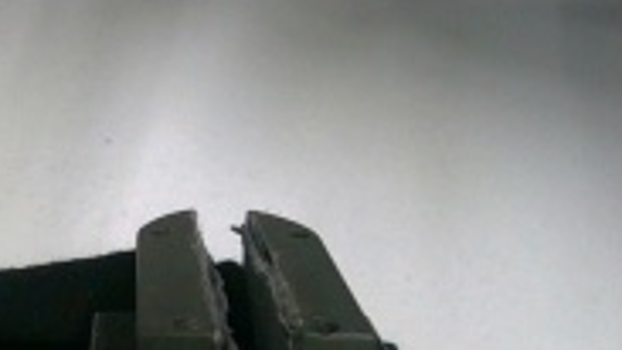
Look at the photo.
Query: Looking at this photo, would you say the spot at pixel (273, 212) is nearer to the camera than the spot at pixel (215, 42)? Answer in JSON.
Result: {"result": true}
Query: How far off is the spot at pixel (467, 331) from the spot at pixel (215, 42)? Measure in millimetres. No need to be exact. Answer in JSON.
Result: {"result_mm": 97}
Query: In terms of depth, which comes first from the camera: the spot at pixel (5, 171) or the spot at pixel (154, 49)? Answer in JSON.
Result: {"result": "spot at pixel (5, 171)"}
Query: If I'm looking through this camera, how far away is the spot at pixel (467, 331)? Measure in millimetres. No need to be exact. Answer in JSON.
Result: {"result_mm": 167}
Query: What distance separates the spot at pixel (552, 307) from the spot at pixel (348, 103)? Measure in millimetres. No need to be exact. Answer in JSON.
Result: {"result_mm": 68}
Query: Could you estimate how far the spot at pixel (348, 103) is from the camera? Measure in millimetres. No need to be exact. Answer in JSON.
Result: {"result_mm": 197}
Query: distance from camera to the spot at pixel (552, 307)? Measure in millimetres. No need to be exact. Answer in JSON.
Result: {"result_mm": 174}
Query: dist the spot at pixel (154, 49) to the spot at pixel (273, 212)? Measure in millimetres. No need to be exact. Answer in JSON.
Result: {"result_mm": 58}
